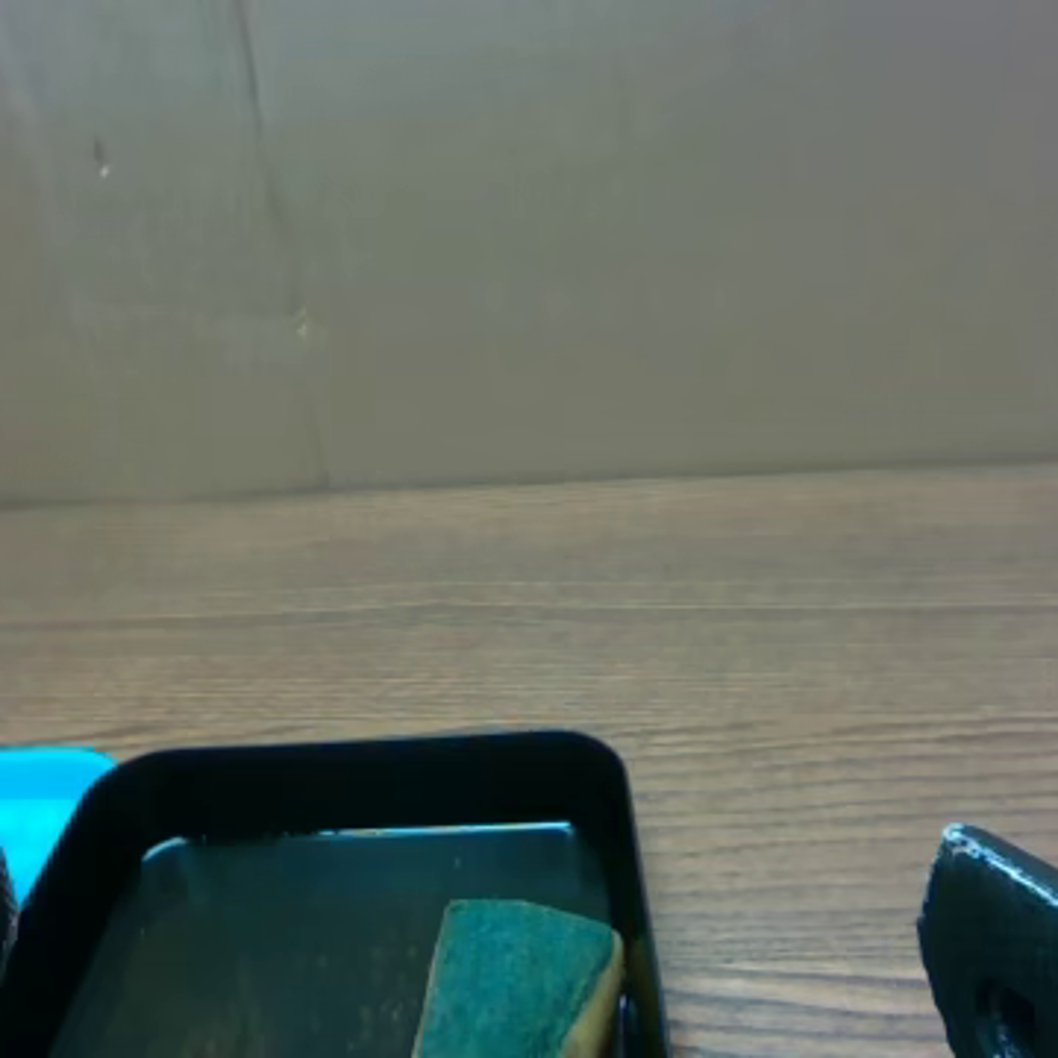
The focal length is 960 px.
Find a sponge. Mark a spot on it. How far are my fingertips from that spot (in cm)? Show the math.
Where the fingertips would meet: at (459, 875), depth ≈ 9.5 cm
Sponge: at (512, 980), depth ≈ 26.0 cm
Forward = object depth - fingertip depth = 26.0 - 9.5 = 16.5 cm
Right of the fingertips ≈ 1.4 cm
Down from the fingertips ≈ 8.9 cm
Total distance = sqrt(forward^2 + right^2 + down^2) = sqrt(16.5^2 + 1.4^2 + 8.9^2) = 18.8 cm
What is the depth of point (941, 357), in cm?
56.3
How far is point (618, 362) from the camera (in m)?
0.58
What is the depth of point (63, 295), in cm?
60.0
